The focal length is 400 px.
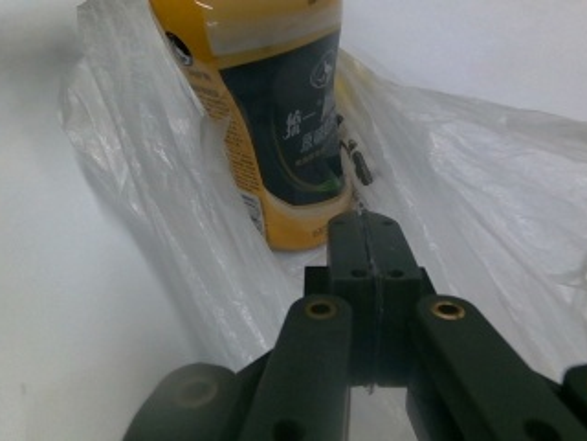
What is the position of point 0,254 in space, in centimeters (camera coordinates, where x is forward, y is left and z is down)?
(23.0, 16.0, 1.9)

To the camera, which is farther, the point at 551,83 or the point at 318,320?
the point at 551,83

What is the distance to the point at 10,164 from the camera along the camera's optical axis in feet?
0.893

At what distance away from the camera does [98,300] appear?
20.5cm

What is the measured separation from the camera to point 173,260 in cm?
21.2

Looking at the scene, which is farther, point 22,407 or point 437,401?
point 22,407

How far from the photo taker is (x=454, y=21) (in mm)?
302

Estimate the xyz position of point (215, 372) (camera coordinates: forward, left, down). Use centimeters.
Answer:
(6.0, 1.1, 2.2)

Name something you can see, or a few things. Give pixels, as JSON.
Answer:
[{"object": "film", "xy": [505, 184]}]

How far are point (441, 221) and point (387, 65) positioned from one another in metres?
0.138

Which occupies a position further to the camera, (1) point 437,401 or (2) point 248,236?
(2) point 248,236

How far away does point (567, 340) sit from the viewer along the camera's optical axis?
160 millimetres

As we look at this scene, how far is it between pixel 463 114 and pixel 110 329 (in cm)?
22.9

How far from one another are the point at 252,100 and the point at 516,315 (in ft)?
0.472

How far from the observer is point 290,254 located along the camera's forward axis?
0.653ft

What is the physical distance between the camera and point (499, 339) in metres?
0.061

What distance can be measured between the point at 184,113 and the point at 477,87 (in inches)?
7.68

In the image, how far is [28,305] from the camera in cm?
20.8
